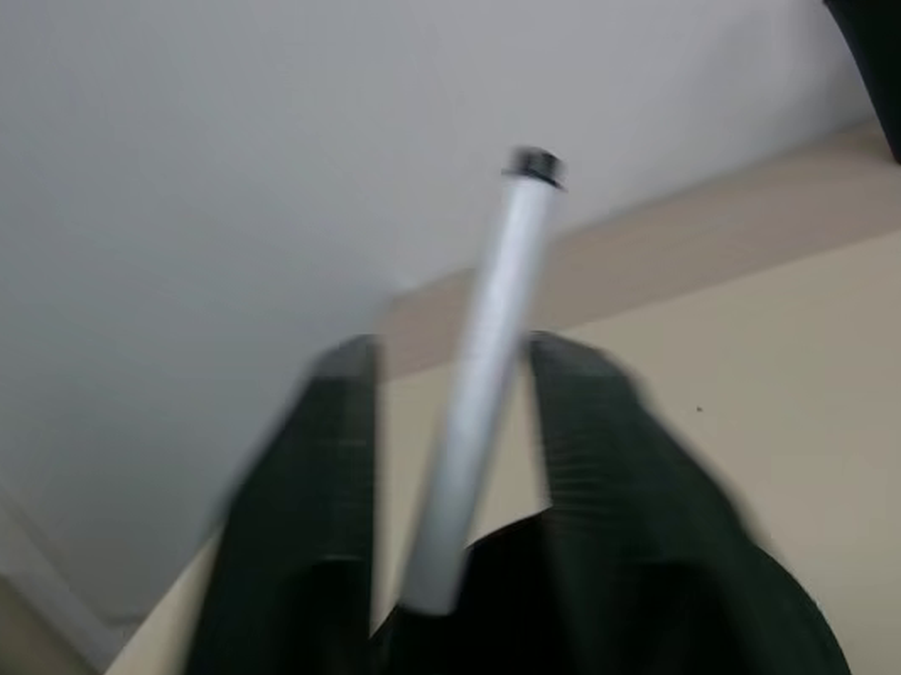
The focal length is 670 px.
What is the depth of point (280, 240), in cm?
78.5
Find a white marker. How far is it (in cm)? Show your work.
Location: (503, 279)
Endpoints: (420, 613), (541, 150)
Apparent span = √((541 - 420)² + (613 - 150)²) = 479 px
True span ≈ 7.4 cm
Depth = focal length × true span / apparent span = 670 × 7.4 / 479 = 10.4 cm
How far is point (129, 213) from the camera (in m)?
0.84
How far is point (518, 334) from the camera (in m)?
0.10
